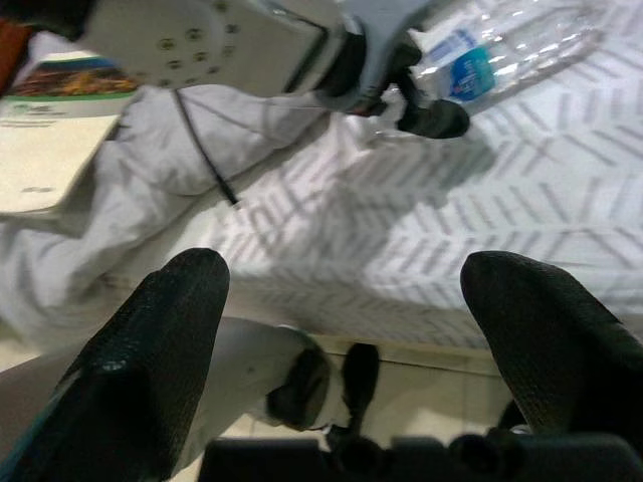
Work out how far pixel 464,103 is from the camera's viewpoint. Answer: 33.4cm
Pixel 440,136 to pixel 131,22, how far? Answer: 21.0cm
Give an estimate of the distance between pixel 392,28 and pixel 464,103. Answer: 13.3cm
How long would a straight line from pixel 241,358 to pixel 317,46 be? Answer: 22.9cm
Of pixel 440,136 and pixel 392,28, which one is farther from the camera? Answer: pixel 440,136
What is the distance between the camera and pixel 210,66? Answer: 19.3cm
